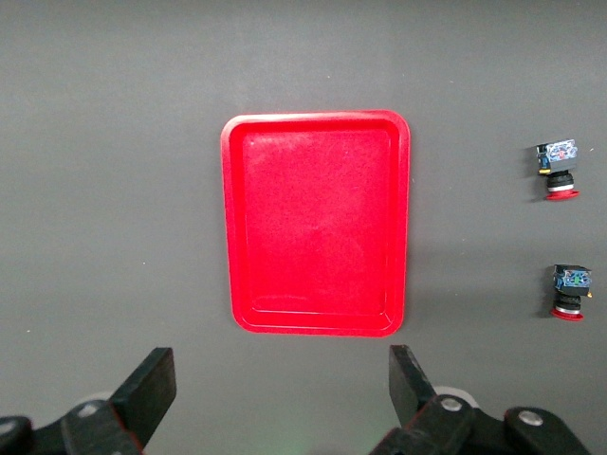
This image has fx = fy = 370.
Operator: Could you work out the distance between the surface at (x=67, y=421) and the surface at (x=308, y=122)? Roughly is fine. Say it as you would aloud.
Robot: four hundred seventy-two millimetres
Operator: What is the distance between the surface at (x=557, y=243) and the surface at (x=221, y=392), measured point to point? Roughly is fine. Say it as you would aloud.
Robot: five hundred eighty-nine millimetres
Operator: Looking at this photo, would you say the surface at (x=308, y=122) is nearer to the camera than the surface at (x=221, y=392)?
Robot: yes
